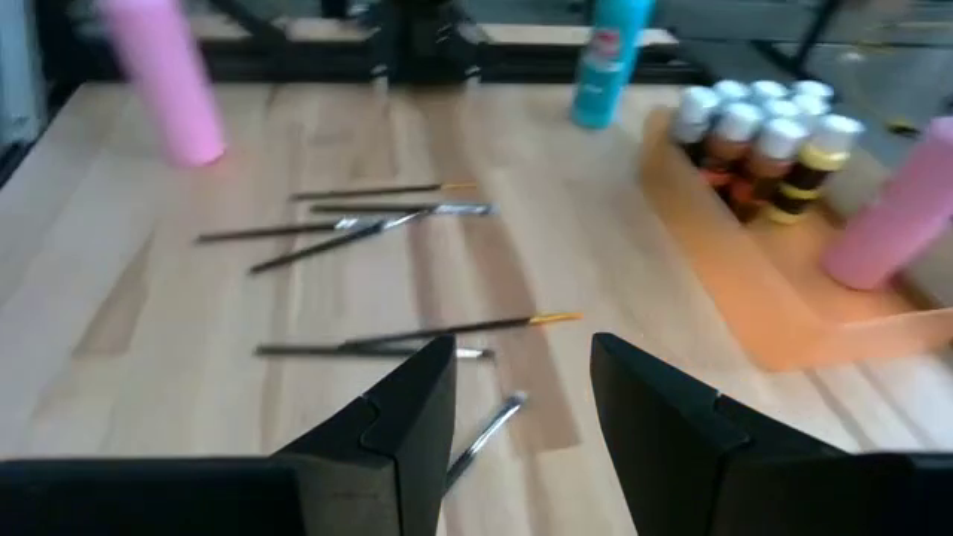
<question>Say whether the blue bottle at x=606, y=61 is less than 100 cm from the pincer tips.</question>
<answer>Yes.</answer>
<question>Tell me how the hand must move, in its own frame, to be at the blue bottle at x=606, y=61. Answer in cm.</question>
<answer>Move the gripper 11 cm right, 8 cm up and 43 cm forward.</answer>
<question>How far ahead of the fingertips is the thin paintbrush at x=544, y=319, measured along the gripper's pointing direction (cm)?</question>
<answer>22 cm in the pointing direction.</answer>
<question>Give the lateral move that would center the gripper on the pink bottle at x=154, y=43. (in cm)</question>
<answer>For the pink bottle at x=154, y=43: 25 cm left.</answer>
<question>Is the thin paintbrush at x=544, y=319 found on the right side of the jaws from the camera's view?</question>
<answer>Yes.</answer>
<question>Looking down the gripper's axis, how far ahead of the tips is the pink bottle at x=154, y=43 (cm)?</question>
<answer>Around 29 cm to go.</answer>
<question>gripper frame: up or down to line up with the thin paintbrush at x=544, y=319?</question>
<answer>You'd move down.</answer>
